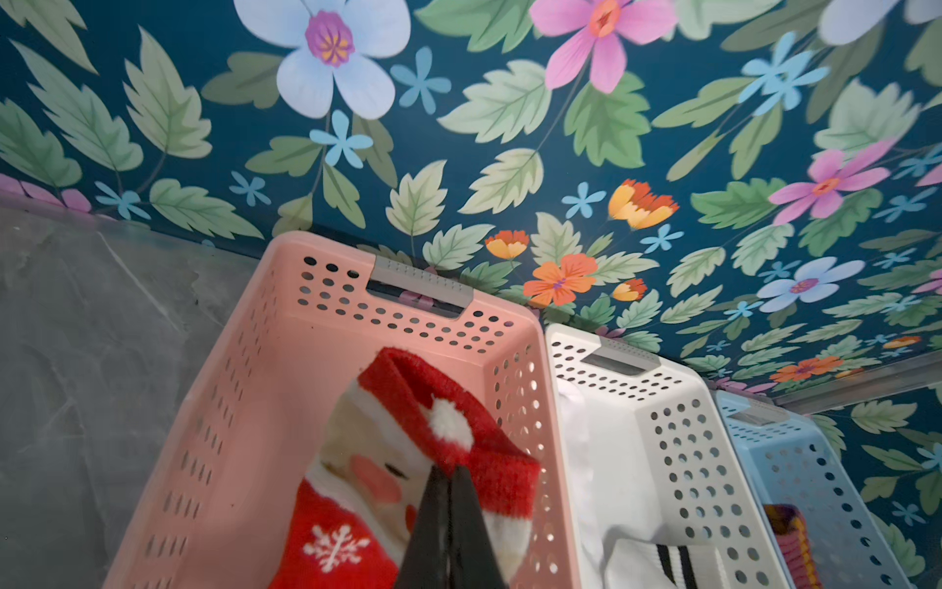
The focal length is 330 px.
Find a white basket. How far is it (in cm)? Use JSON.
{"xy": [668, 477], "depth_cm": 34.4}
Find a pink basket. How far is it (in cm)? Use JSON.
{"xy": [309, 328], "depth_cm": 26.9}
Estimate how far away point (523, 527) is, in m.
0.087
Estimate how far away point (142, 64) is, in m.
0.184
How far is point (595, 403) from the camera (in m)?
0.367
